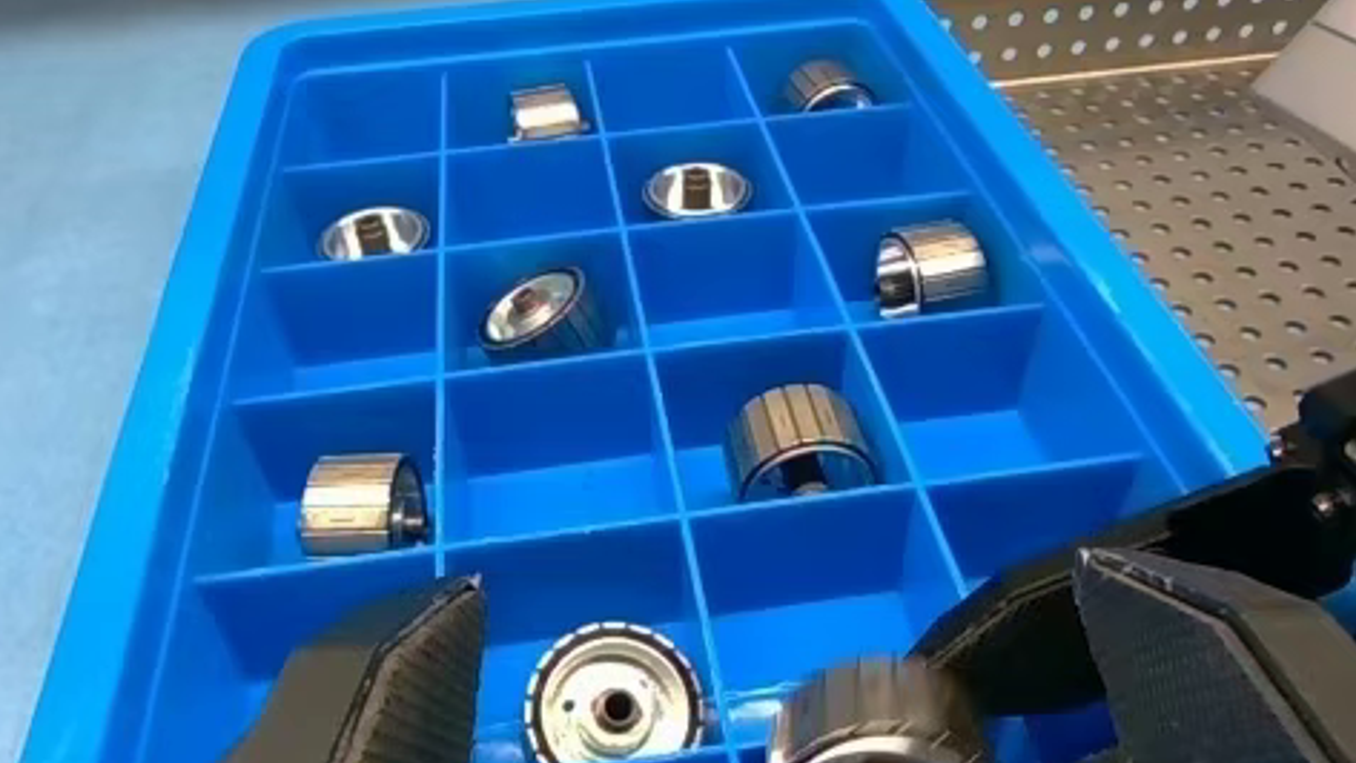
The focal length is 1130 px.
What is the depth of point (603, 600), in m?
0.25
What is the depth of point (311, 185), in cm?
33.4
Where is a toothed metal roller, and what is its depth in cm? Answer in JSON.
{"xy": [933, 265], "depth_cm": 30.0}
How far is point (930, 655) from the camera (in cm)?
19.5
